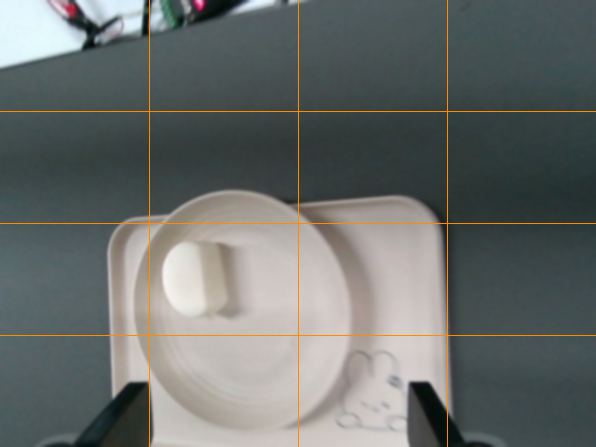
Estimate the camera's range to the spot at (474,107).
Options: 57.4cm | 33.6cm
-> 33.6cm
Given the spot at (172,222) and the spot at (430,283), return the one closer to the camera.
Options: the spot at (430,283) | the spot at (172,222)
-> the spot at (430,283)
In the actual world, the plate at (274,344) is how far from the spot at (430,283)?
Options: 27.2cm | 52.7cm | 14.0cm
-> 14.0cm
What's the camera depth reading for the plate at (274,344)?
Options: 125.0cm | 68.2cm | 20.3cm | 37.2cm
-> 37.2cm
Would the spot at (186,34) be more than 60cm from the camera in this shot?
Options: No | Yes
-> No
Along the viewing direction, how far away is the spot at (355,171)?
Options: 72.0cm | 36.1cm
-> 36.1cm
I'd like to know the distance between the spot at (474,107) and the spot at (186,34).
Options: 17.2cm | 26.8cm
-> 26.8cm
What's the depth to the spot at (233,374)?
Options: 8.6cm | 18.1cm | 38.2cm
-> 38.2cm
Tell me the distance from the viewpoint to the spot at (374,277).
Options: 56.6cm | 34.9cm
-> 34.9cm
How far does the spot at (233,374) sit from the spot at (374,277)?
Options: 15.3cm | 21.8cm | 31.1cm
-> 15.3cm
